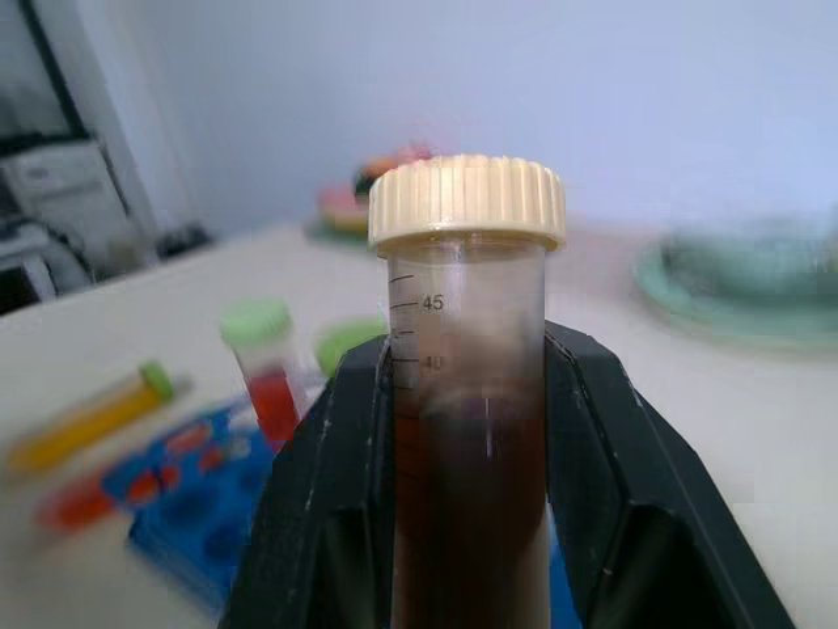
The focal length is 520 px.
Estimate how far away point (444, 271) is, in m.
0.08
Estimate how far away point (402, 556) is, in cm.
8.7
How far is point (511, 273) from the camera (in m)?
0.08
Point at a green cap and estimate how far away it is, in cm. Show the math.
Pixel: (254, 321)
Edges: (222, 333), (286, 311)
Span in the image = sqrt((286 - 222)^2 + (333 - 311)^2) = 68 px
Real span ≈ 3.3 cm
Depth = focal length * real span / span in the image = 520 * 3.3 / 68 = 25.2 cm
